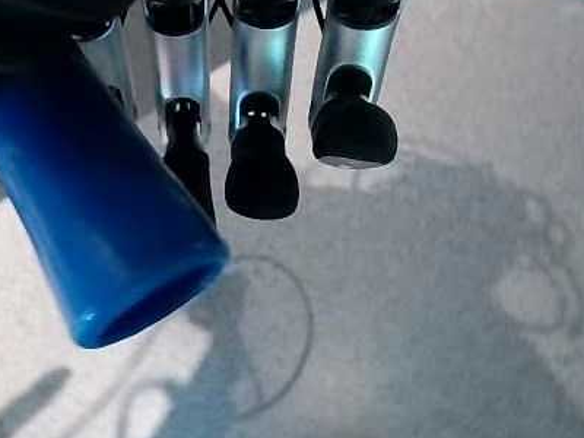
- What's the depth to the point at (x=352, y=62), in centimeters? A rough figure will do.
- 13 centimeters
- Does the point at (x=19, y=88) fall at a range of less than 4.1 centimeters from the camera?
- Nope
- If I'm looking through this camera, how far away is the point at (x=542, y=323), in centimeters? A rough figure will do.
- 39 centimeters
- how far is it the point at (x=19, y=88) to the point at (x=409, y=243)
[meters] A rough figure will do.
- 0.35 meters
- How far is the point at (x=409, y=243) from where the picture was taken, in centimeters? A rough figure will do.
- 40 centimeters
